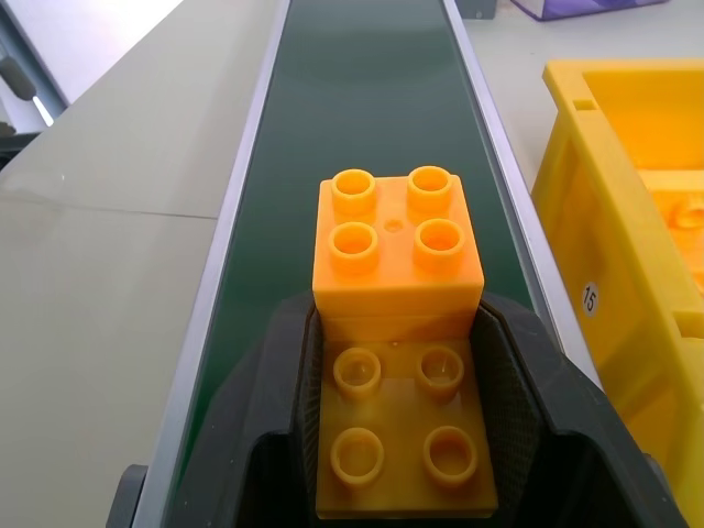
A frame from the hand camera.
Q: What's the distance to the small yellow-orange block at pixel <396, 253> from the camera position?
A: I'd estimate 3.4 inches.
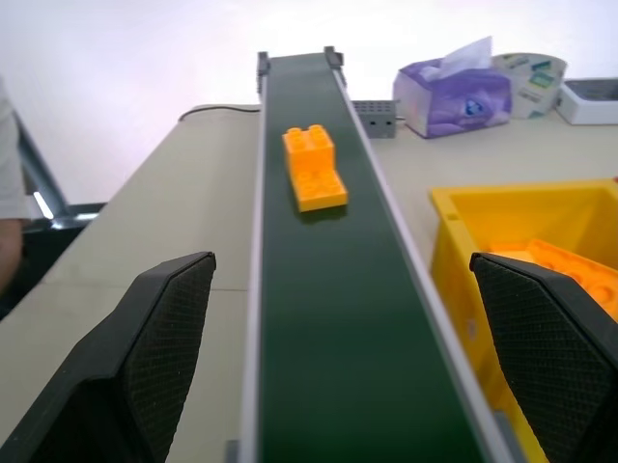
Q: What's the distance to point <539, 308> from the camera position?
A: I'd estimate 2.9 inches.
